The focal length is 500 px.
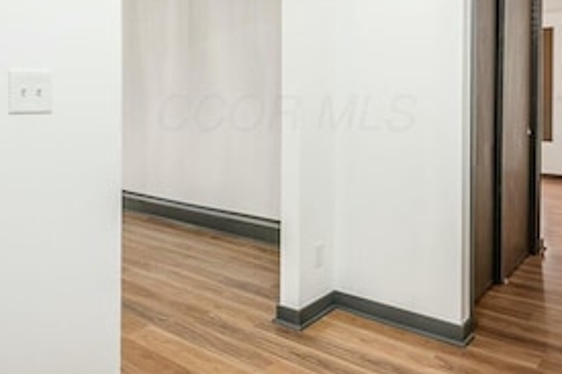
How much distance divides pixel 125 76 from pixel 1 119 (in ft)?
13.3

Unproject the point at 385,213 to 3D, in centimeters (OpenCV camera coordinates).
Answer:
(55, 11, 267)

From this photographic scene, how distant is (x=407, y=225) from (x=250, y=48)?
2.33 m

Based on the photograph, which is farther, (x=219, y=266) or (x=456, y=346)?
(x=219, y=266)

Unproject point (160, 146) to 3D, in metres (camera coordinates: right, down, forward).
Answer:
(-1.22, -0.46, 5.05)

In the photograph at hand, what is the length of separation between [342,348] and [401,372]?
314mm

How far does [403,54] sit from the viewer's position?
2.46 m

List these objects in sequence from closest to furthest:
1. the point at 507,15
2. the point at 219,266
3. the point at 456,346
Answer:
the point at 456,346 < the point at 507,15 < the point at 219,266

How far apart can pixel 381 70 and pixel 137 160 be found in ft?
11.2

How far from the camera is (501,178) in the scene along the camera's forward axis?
3.12m

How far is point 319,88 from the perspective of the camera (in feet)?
8.61

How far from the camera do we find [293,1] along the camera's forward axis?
8.16ft

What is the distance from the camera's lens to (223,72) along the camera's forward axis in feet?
14.5

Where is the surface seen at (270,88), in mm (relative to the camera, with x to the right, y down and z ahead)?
(-86, -869, 4158)

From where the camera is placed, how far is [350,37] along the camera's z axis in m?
2.62

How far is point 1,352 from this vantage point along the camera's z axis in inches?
58.8

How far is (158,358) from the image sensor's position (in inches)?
94.7

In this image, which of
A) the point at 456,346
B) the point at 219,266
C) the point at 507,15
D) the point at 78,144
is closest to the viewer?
the point at 78,144

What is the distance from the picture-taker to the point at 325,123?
2704mm

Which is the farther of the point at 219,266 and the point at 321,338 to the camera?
the point at 219,266

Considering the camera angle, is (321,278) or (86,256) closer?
(86,256)

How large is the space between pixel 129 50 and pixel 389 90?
3.49 metres

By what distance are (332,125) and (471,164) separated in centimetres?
75
